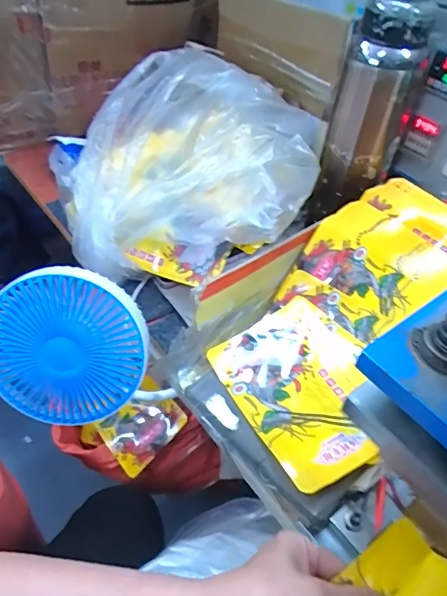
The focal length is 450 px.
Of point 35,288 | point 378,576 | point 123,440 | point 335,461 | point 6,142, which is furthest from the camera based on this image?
point 6,142

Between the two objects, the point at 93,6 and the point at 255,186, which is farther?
the point at 93,6

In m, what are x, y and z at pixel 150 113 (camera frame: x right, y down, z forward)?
(-0.084, -0.212, 0.513)

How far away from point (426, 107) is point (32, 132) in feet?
2.124

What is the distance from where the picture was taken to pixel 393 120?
0.533 metres

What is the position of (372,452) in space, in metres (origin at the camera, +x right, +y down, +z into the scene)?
(0.135, 0.140, 0.404)

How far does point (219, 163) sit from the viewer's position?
1.597ft

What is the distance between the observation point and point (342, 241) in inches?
20.84

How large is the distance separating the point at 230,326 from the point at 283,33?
45.2cm

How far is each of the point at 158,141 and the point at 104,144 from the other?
8.8cm

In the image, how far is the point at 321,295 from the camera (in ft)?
1.707

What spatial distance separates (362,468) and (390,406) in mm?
143

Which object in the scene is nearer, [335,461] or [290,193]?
[335,461]

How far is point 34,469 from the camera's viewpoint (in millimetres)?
1159

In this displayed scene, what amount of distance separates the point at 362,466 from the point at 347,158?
370 millimetres

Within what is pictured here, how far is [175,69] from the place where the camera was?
1.740 feet

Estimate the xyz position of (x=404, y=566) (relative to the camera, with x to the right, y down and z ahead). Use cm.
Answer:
(13.2, 19.6, 32.5)

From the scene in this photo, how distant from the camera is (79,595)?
27.5 centimetres

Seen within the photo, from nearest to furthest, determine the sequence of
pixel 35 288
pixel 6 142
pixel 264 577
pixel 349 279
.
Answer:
pixel 264 577 → pixel 35 288 → pixel 349 279 → pixel 6 142

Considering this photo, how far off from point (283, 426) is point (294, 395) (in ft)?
0.129

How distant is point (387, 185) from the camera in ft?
1.822

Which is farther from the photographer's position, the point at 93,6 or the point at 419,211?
the point at 93,6

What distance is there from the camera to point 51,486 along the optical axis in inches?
46.09
